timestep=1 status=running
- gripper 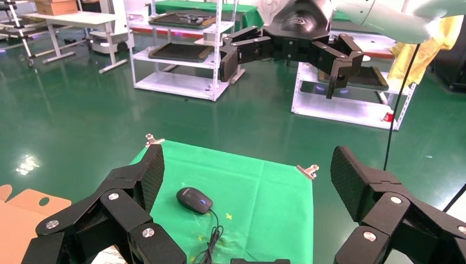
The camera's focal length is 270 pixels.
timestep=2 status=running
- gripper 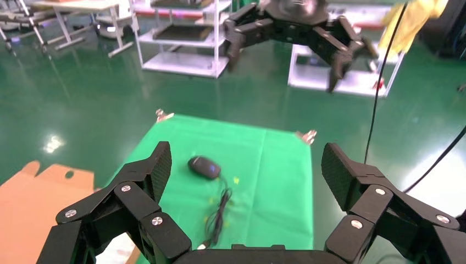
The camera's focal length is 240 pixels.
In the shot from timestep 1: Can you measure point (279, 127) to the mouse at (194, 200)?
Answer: 175 cm.
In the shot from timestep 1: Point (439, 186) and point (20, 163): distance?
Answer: 288 cm.
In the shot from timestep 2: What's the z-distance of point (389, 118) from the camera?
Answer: 197 cm.
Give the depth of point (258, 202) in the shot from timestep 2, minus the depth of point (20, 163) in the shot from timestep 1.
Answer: -120 cm.
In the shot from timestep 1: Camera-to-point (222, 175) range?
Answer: 79 cm.
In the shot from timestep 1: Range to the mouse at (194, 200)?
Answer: 66 cm.
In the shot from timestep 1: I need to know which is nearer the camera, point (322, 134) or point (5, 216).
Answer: Point (5, 216).
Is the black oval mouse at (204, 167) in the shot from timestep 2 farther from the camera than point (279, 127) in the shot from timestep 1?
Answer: No.
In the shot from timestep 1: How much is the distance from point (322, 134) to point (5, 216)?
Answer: 212 cm.
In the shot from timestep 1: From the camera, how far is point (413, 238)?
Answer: 10 cm.
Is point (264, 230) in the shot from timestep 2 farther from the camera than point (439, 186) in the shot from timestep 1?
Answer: No.
